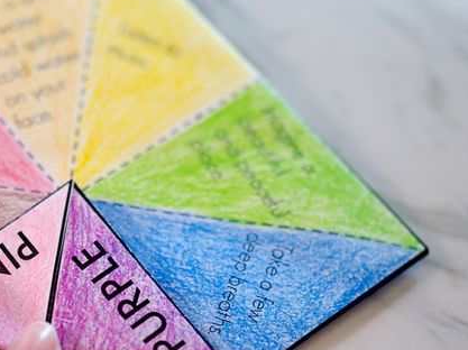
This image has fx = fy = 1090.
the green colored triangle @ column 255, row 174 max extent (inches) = 2.8
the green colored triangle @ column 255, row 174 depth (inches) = 9.4
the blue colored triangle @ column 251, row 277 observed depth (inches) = 8.9
